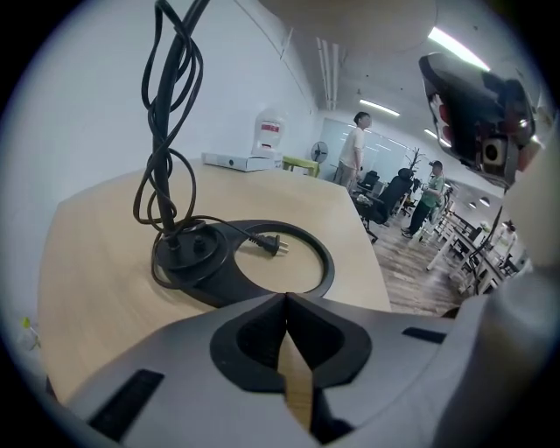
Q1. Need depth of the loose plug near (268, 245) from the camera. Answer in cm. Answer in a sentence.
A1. As far as I can tell, the loose plug near (268, 245) is 16.0 centimeters from the camera.

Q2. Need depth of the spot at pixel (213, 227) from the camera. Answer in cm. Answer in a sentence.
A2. As far as I can tell, the spot at pixel (213, 227) is 14.7 centimeters from the camera.

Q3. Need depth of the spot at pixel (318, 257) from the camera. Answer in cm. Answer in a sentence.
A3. As far as I can tell, the spot at pixel (318, 257) is 17.9 centimeters from the camera.

